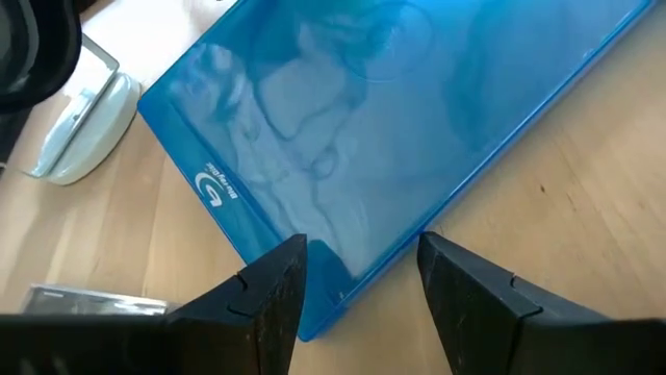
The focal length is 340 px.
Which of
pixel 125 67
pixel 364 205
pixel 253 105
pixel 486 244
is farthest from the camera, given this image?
pixel 125 67

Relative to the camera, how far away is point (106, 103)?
24.7cm

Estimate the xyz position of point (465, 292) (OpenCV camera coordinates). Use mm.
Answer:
(30, 24, 78)

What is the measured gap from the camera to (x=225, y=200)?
0.477 ft

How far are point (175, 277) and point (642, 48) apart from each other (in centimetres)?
19.6

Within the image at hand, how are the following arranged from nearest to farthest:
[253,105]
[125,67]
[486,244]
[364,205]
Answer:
[486,244] < [364,205] < [253,105] < [125,67]

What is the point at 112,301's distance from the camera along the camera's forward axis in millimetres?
168

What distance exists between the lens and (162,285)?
158 mm

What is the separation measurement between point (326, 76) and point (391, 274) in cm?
8.9

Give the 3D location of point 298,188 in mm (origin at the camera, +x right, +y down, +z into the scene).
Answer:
(-15, -1, 135)

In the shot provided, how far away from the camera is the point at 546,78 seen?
11.0cm

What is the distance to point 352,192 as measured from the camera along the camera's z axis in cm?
12.5

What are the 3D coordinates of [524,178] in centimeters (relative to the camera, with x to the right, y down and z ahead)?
(5.8, -0.4, 10.2)

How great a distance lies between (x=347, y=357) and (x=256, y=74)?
5.05 inches

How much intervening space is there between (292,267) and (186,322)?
0.152ft

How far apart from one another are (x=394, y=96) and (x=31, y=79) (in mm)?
198

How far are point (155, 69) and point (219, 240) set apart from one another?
186mm

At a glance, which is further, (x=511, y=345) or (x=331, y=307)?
(x=331, y=307)

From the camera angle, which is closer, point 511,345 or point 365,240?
point 511,345

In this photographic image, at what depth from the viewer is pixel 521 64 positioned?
0.12m

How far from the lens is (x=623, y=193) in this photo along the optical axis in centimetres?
9.0

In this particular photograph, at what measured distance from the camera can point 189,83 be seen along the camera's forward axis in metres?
0.17

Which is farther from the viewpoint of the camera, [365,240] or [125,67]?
[125,67]
